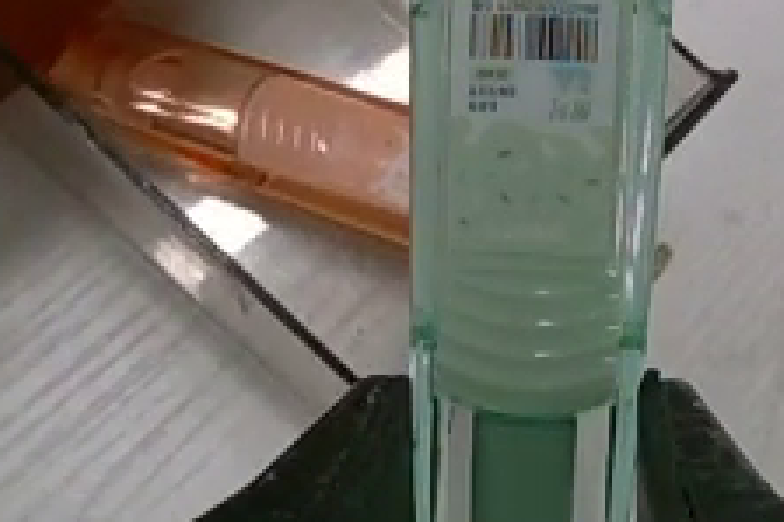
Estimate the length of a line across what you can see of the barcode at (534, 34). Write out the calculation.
Real size ≈ 1.3 cm
Edges: (469, 30), (598, 39)
Apparent size = sqrt((598 - 469)^2 + (39 - 30)^2) = 129 px
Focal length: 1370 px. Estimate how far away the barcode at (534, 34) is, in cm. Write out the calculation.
Depth = focal length * real size / apparent size = 1370 * 1.3 / 129 = 13.8 cm
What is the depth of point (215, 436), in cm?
25.9
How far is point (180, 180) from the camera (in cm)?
26.9
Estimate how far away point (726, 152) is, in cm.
29.6
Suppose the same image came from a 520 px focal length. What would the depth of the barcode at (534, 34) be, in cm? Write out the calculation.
Depth = focal length * real size / apparent size = 520 * 1.3 / 129 = 5.2 cm
